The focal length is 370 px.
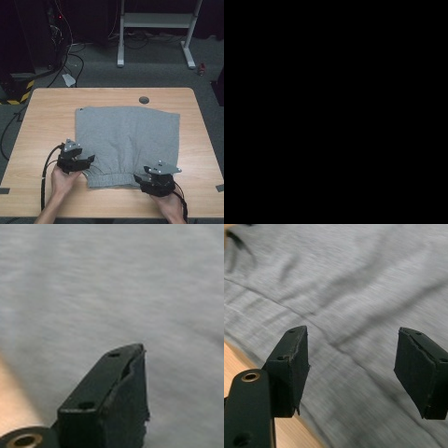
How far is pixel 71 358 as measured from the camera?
0.514 ft

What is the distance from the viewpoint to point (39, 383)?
15.2 centimetres

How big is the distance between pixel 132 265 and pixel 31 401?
79 mm

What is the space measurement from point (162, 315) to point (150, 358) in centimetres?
2.3

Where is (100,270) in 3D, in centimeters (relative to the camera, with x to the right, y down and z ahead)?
(-0.5, -3.1, 18.2)

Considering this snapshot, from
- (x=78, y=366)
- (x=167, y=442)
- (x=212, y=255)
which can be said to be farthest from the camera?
(x=212, y=255)

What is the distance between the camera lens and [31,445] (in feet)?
0.23

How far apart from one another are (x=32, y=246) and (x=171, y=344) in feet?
0.28

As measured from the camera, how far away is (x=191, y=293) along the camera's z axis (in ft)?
0.56

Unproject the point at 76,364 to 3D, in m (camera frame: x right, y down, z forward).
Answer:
(-0.013, 0.012, 0.155)

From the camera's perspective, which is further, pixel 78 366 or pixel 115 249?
pixel 115 249

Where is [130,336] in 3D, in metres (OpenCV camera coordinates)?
(0.008, 0.000, 0.160)

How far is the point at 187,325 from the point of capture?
160 mm

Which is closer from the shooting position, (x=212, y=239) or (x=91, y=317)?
(x=91, y=317)

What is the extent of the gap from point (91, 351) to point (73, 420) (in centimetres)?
8.7

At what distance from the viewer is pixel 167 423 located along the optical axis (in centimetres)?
13.7

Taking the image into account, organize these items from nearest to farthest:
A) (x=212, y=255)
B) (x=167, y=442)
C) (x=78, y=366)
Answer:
(x=167, y=442) → (x=78, y=366) → (x=212, y=255)

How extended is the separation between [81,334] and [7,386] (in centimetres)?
3.4

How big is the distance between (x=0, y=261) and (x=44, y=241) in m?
0.02

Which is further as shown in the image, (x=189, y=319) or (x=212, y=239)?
(x=212, y=239)

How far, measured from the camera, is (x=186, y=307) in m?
0.17

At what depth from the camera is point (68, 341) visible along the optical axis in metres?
0.16

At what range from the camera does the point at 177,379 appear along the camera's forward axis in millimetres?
147
